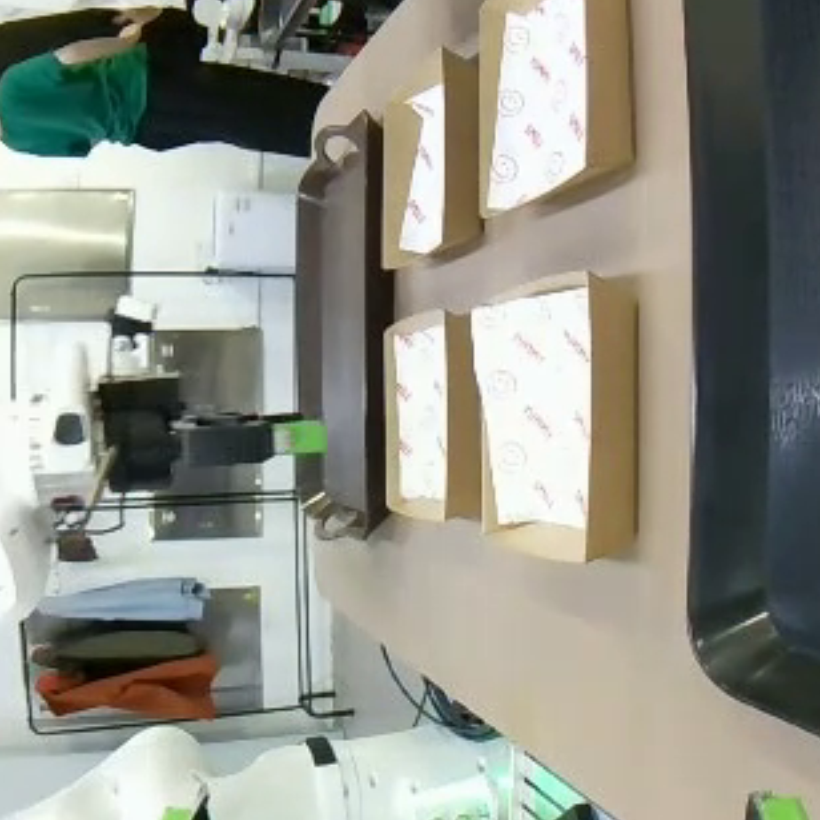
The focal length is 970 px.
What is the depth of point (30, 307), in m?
3.639
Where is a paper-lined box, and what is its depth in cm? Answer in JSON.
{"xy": [552, 344], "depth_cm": 49.9}
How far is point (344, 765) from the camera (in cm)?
98.9
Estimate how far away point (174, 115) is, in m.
2.460
